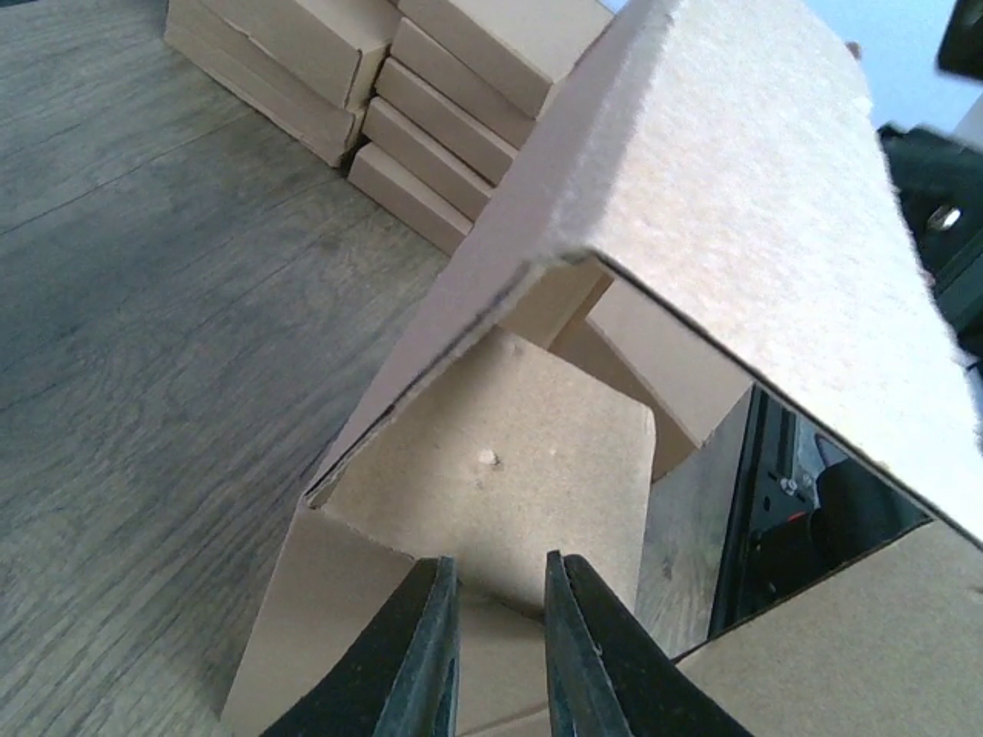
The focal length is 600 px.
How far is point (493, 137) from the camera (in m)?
0.474
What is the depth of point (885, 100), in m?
0.532
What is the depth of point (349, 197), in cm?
51.2
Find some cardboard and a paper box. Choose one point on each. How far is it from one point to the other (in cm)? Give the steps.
Cardboard: pixel (483, 149), depth ≈ 48.1 cm
Paper box: pixel (200, 34), depth ≈ 49.4 cm
Gap across the image ≈ 25.6 cm
Depth gap = 49.4 - 48.1 = 1.3 cm
Total distance = √(gap across the image² + depth gap²) = √(25.6² + 1.3²) = 25.6 cm
